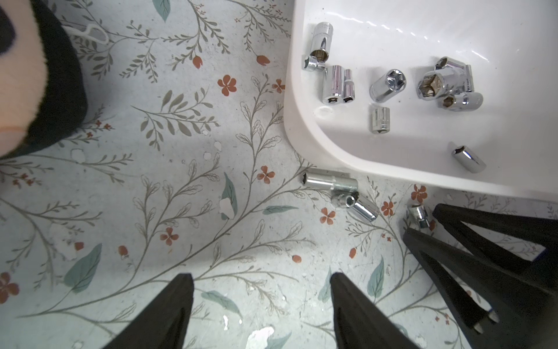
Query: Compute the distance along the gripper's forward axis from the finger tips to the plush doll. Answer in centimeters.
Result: 4.0 cm
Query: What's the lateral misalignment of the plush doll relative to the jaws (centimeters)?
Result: 11.1 cm to the left
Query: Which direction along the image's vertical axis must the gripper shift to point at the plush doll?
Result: up
